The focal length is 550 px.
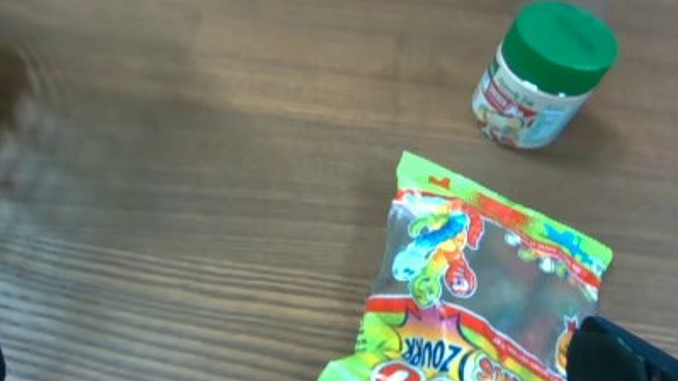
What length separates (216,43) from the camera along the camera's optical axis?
1.379 feet

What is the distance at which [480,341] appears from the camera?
0.283m

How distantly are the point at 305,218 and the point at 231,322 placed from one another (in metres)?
0.080

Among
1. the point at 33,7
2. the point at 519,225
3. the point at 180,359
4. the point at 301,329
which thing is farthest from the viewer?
the point at 33,7

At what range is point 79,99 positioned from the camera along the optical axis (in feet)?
1.205

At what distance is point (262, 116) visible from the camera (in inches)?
15.21

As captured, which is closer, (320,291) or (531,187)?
(320,291)

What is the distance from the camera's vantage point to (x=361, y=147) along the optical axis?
1.269 feet

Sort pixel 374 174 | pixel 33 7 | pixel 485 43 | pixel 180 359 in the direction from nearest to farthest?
pixel 180 359
pixel 374 174
pixel 33 7
pixel 485 43

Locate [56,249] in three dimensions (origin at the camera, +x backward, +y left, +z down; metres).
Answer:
(-0.307, 0.163, 0.034)

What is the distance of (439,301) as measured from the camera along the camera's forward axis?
290 millimetres

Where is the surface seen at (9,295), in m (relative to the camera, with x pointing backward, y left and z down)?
(-0.288, 0.180, 0.057)

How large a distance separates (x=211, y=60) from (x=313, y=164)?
120 millimetres

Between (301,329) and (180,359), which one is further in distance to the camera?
(301,329)

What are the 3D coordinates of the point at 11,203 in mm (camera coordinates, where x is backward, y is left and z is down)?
(-317, 198, 8)

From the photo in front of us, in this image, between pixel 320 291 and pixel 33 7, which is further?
pixel 33 7

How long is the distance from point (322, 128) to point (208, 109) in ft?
0.268

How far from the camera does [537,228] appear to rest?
34.8 cm

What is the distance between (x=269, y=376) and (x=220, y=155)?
0.478ft

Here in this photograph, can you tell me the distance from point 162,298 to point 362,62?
0.784 feet

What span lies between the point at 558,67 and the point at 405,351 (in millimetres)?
195

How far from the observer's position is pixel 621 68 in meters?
0.481

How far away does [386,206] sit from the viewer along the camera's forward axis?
1.192 feet
